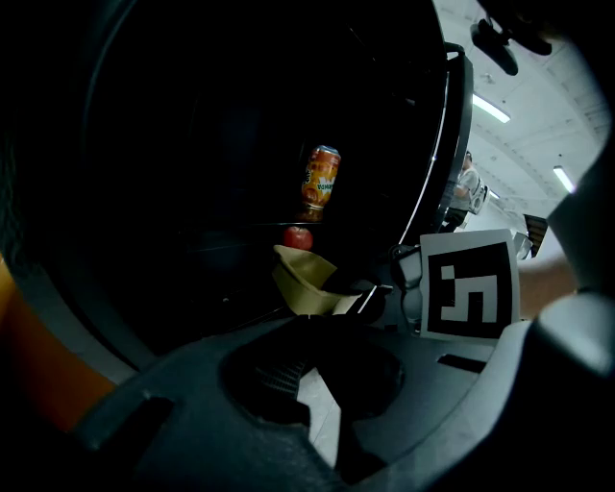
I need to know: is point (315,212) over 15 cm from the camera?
yes
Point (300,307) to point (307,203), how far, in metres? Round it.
approximately 0.20 m
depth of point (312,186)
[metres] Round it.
approximately 0.27 m
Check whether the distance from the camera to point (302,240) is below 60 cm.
yes
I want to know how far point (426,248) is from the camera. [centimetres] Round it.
approximately 10 cm
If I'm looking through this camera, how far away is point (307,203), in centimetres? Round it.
approximately 29 cm
